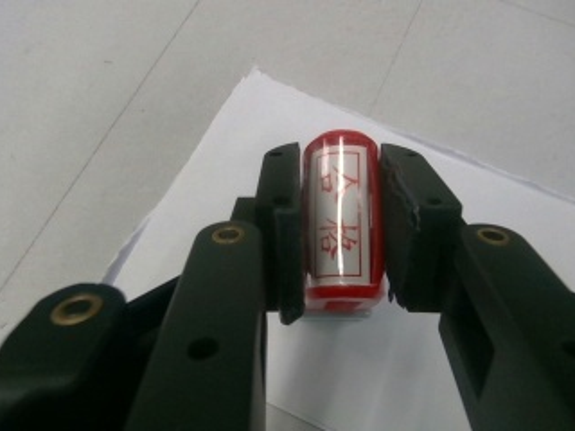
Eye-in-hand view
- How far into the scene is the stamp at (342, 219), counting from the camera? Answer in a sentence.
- Along the camera's viewing axis, the stamp at (342, 219) is 0.102 meters out.
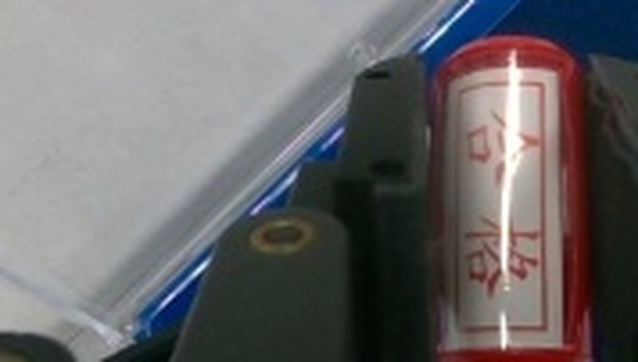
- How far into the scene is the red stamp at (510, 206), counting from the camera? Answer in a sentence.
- Along the camera's viewing axis, the red stamp at (510, 206) is 0.101 meters out.
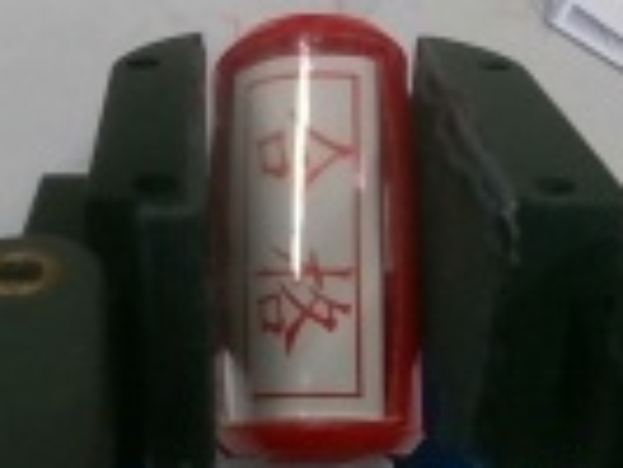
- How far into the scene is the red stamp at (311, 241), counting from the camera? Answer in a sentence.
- Along the camera's viewing axis, the red stamp at (311, 241) is 0.104 meters out.
